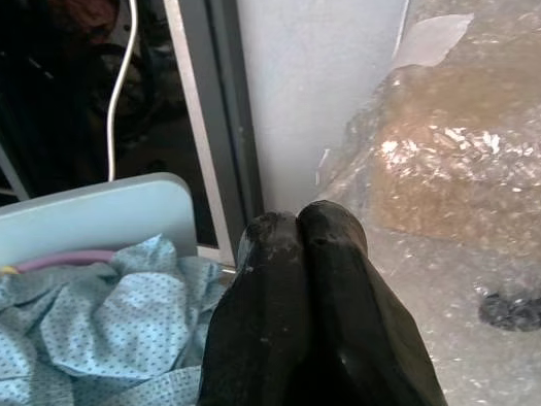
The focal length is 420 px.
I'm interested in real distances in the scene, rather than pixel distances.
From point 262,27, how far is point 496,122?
0.602 m

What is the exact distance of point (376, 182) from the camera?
0.187 meters

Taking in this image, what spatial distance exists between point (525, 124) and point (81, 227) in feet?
1.448

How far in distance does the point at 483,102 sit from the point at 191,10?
23.45 inches

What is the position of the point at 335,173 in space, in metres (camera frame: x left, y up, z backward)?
(-0.033, 0.015, -0.210)

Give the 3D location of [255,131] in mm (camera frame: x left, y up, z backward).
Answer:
(29, 137, -805)

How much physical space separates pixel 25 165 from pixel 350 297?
117.8cm

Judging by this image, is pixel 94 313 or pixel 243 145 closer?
pixel 94 313

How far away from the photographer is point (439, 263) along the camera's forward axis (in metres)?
0.182

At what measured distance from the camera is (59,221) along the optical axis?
18.09 inches

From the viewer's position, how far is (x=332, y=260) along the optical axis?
7.0 centimetres

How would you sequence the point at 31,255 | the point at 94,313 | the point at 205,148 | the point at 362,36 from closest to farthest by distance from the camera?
the point at 94,313, the point at 31,255, the point at 362,36, the point at 205,148

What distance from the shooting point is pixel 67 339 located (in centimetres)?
31.2

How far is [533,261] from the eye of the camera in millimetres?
163

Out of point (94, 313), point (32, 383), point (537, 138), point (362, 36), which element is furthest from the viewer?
point (362, 36)

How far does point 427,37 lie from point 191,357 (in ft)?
0.951

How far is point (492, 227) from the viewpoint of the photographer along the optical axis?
0.545 feet

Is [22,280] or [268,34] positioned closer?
[22,280]

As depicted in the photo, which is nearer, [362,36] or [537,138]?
[537,138]

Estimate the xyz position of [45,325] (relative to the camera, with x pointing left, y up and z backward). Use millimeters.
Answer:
(174, -95, -322)

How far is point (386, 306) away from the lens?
6.4cm

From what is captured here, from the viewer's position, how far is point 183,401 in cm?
31.4

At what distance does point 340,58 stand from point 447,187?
0.558m
